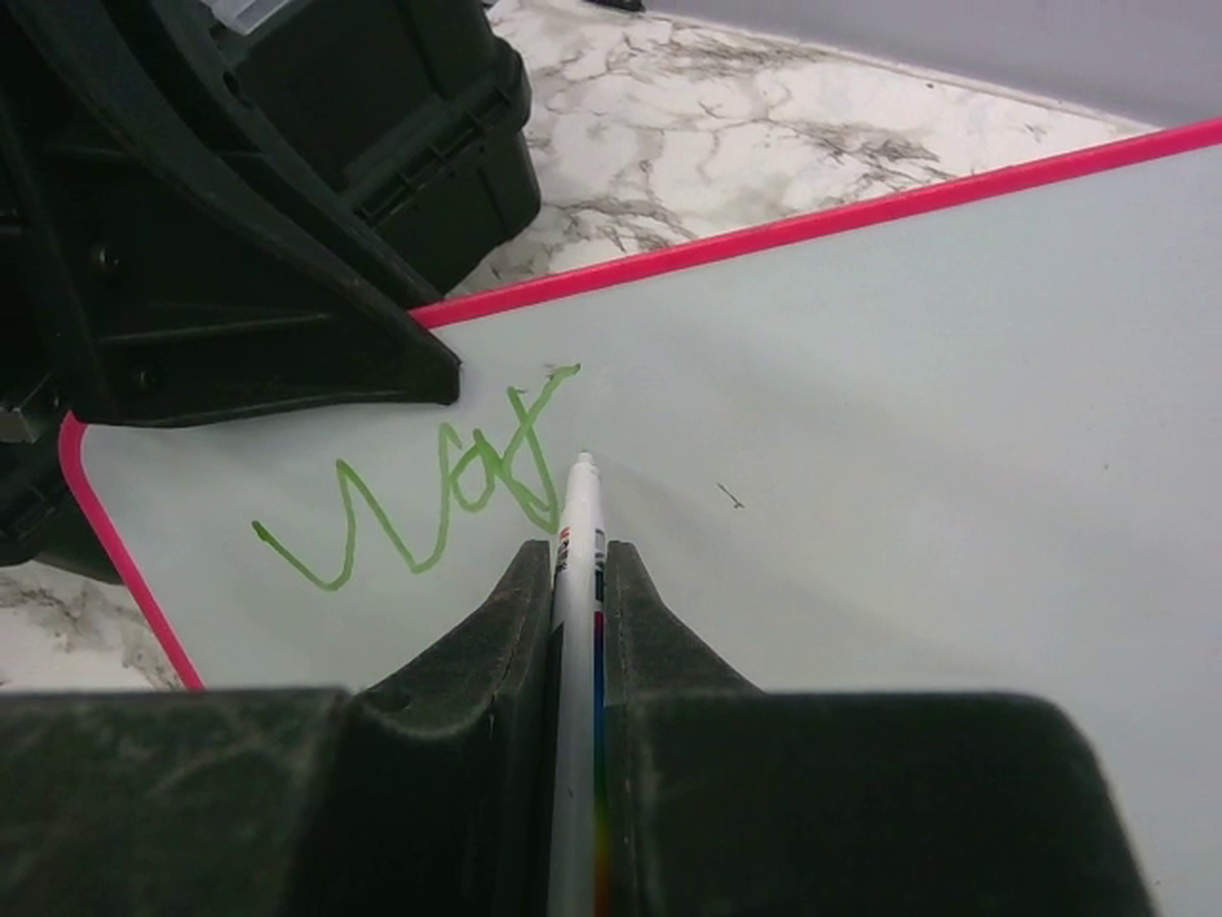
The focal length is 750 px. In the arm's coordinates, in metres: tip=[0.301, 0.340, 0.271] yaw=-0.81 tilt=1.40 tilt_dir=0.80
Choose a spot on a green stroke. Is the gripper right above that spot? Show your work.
Green stroke: at (541, 507)
Where the gripper would land: (585, 561)
Gap right in the picture: about -0.025 m
Gap up in the picture: about 0.038 m
Picture right, in the arm's axes = (cos(yaw), sin(yaw)) = (cos(-0.81), sin(-0.81)) = (0.689, -0.724)
Picture up, in the arm's axes = (-sin(yaw), cos(yaw)) = (0.724, 0.689)
Move = gap right * picture right + gap up * picture up = -0.025 * (0.689, -0.724) + 0.038 * (0.724, 0.689) = (0.010, 0.044) m
Goal = tip + move = (0.301, 0.340) + (0.010, 0.044) = (0.311, 0.384) m
Distance to move = sqrt(0.010^2 + 0.044^2) = 0.045 m
Lined up (within 0.02 m)? 0.045 >= 0.02, so no
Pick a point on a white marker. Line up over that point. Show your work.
White marker: at (569, 870)
Where the gripper would land: (585, 561)
Gap right in the picture: about 0.007 m (measured parallel to the ground, though from here the point appears left of the landing spot)
Gap up in the picture: about -0.055 m
Picture right, in the arm's axes = (cos(yaw), sin(yaw)) = (cos(-0.81), sin(-0.81)) = (0.689, -0.724)
Picture up, in the arm's axes = (-sin(yaw), cos(yaw)) = (0.724, 0.689)
Move = gap right * picture right + gap up * picture up = 0.007 * (0.689, -0.724) + (-0.055) * (0.724, 0.689) = (-0.035, -0.043) m
Goal = tip + move = (0.301, 0.340) + (-0.035, -0.043) = (0.266, 0.297) m
Distance to move = sqrt((-0.035)^2 + (-0.043)^2) = 0.055 m
Already lined up (within 0.02 m)? 0.055 >= 0.02, so no
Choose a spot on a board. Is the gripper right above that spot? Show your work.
Board: at (909, 453)
Where the gripper would land: (585, 561)
Gap right in the picture: about 0.077 m
Gap up in the picture: about 0.045 m
Picture right, in the arm's axes = (cos(yaw), sin(yaw)) = (cos(-0.81), sin(-0.81)) = (0.689, -0.724)
Picture up, in the arm's axes = (-sin(yaw), cos(yaw)) = (0.724, 0.689)
Move = gap right * picture right + gap up * picture up = 0.077 * (0.689, -0.724) + 0.045 * (0.724, 0.689) = (0.086, -0.025) m
Goal = tip + move = (0.301, 0.340) + (0.086, -0.025) = (0.387, 0.315) m
Distance to move = sqrt(0.086^2 + (-0.025)^2) = 0.090 m
Lined up (within 0.02 m)? 0.090 >= 0.02, so no
